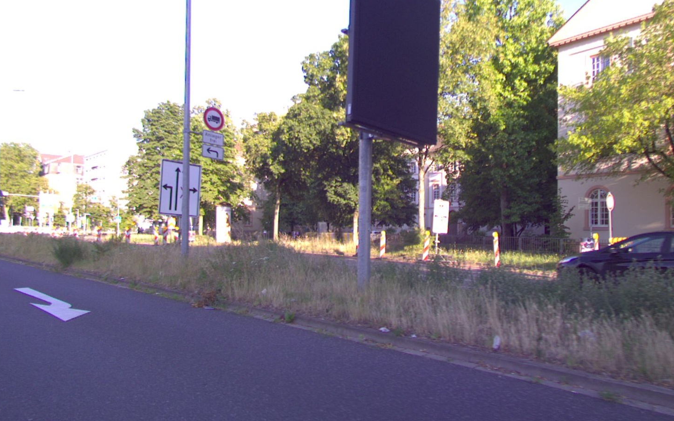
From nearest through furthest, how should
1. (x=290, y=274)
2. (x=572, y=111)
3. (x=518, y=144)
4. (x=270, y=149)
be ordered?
(x=290, y=274) → (x=572, y=111) → (x=518, y=144) → (x=270, y=149)

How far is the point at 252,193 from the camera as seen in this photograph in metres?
65.8

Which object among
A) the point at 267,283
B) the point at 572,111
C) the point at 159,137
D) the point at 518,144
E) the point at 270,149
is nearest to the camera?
the point at 267,283

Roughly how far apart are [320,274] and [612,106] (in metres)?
15.0

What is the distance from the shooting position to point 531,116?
2924 cm

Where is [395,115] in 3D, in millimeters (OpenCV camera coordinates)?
(945, -1483, 7411)

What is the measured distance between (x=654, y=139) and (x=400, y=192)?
22.5 m

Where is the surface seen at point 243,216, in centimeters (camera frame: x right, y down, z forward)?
(-1281, 86, 6519)

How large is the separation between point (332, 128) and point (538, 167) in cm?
1743

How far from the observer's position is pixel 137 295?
988cm

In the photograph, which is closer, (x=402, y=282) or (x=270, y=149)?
(x=402, y=282)

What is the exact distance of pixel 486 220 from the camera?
3652cm

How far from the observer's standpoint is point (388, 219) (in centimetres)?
3684

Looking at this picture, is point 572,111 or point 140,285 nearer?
point 140,285

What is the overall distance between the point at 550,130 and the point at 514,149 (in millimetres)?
7646

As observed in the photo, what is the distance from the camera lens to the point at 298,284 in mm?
8229

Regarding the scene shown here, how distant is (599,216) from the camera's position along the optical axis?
2488cm

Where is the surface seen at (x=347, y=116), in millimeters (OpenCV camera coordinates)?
(169, -1347, 6862)

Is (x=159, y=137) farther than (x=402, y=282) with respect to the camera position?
Yes

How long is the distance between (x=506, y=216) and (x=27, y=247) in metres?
24.8

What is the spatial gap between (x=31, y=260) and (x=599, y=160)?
23609mm

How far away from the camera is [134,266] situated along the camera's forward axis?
12.0 metres

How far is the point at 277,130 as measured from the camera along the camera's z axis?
112ft
